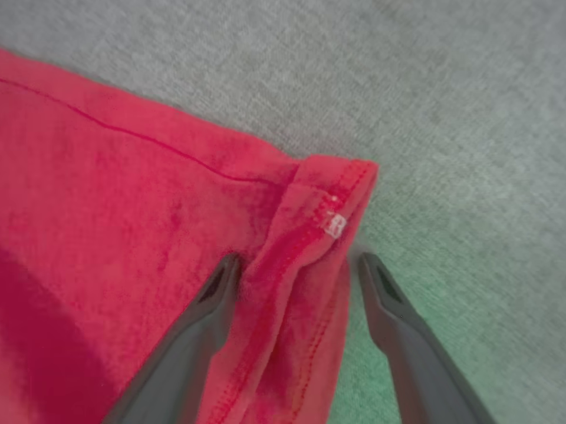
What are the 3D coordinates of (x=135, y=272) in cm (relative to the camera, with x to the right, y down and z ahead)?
(-5.2, 2.1, 10.3)

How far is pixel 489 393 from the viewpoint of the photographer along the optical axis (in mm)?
108

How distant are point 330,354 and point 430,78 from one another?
0.106 metres

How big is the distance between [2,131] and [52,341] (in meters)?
0.078

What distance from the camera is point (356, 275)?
0.104 metres

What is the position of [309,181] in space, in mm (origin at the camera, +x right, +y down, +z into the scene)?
(9, -10, 94)

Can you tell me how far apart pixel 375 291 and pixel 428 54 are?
0.294 feet

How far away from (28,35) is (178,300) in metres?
0.109

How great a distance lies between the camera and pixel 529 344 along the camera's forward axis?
0.108 m

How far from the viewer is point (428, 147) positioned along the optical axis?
0.105 m

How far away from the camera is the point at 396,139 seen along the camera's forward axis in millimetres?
105

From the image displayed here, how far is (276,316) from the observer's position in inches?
3.67

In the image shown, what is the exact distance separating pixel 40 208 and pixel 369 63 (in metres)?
0.129

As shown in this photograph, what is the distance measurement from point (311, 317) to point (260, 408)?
0.120 feet

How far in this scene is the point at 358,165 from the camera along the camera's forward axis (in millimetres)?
94

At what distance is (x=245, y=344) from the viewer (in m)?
0.097

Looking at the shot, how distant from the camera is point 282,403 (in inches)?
3.85

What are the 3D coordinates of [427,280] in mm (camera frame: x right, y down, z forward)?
(54, 25, 106)
